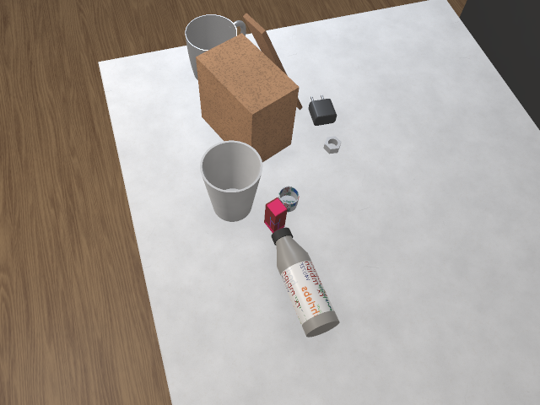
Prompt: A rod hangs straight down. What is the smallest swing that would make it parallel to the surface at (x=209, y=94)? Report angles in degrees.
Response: 0

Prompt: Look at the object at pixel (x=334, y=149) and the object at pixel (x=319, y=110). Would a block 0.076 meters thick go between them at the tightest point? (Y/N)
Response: N

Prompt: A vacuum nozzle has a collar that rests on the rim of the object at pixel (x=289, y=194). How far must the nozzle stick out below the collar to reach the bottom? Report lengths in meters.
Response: 0.024

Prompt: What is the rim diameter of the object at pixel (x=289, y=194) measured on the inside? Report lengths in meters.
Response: 0.030

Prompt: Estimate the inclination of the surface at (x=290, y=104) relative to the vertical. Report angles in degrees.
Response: 0

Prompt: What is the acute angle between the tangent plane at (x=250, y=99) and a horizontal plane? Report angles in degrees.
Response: 0

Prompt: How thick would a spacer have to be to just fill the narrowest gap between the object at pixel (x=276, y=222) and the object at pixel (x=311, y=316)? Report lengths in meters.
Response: 0.012

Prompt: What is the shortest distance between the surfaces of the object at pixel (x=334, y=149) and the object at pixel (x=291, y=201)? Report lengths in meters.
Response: 0.108

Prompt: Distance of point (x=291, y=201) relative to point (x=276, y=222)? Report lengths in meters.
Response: 0.071

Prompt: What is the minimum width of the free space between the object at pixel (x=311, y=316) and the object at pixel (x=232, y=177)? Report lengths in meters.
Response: 0.055

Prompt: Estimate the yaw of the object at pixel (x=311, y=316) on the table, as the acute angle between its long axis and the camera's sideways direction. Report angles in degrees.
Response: 69

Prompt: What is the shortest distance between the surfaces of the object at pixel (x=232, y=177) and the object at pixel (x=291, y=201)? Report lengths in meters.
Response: 0.038

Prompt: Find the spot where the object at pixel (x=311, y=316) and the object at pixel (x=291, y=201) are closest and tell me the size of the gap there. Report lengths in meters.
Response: 0.043

